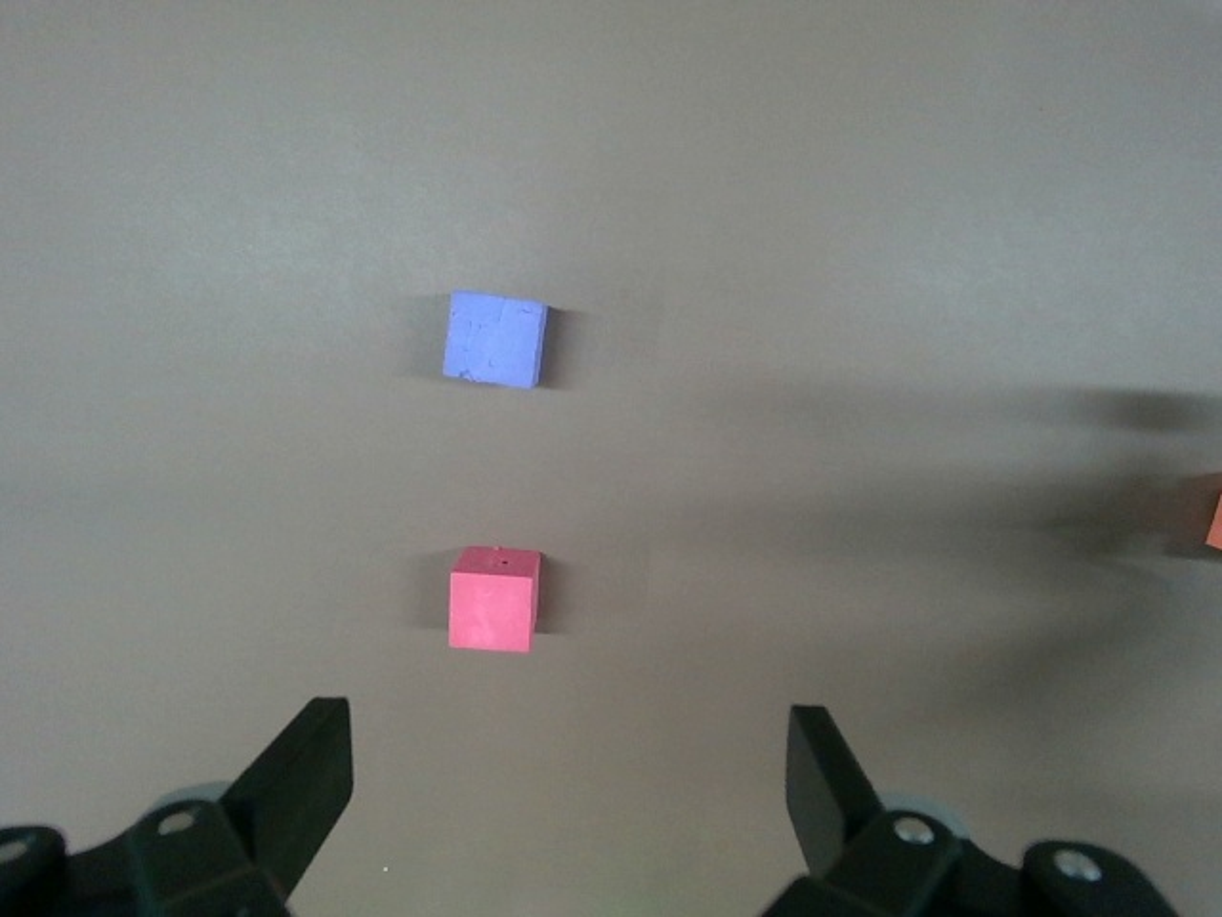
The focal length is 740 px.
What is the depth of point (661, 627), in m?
0.607
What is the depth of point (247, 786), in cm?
11.7
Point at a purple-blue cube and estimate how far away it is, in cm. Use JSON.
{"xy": [497, 339], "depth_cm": 50.2}
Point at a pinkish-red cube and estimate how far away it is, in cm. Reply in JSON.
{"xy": [495, 598], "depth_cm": 54.1}
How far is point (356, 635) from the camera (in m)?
0.604
